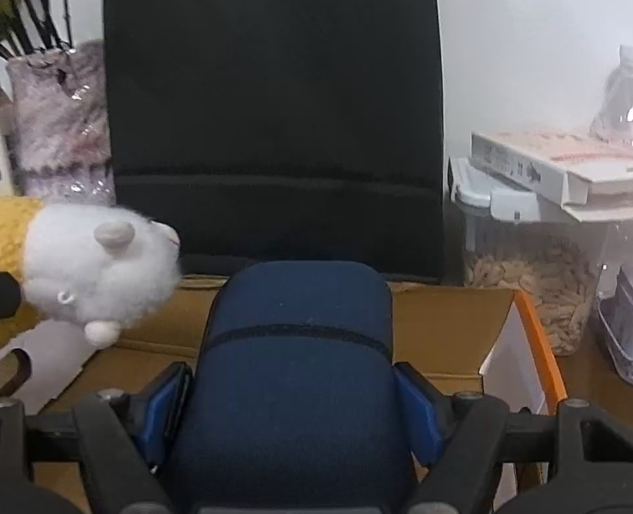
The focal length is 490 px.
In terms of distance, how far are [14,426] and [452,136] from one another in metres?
0.392

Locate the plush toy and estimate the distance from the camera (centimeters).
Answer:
(92,268), 17.1 centimeters

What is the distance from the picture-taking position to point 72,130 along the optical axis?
35.9 centimetres

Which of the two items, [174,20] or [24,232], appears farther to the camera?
[174,20]

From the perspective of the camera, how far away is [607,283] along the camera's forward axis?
0.334 meters

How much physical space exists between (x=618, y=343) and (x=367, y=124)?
235 millimetres

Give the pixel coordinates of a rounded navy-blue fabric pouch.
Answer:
[296,373]

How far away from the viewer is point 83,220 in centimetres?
17.9

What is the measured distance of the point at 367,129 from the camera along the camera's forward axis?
299 mm

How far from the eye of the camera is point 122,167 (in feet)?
1.201

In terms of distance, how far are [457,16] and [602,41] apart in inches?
4.96

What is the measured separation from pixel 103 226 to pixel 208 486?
0.114 m

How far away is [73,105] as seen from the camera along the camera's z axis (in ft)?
1.155

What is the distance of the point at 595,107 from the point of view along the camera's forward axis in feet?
1.152

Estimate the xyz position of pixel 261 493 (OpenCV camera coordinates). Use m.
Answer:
(-0.011, 0.048, 0.091)

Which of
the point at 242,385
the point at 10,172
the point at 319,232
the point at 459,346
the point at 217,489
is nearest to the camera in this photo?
the point at 217,489

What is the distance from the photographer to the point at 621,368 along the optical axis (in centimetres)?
29.6

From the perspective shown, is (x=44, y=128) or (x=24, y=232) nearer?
(x=24, y=232)

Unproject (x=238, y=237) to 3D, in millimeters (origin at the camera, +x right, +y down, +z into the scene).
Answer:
(-57, -14, 360)

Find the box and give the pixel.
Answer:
(534, 341)
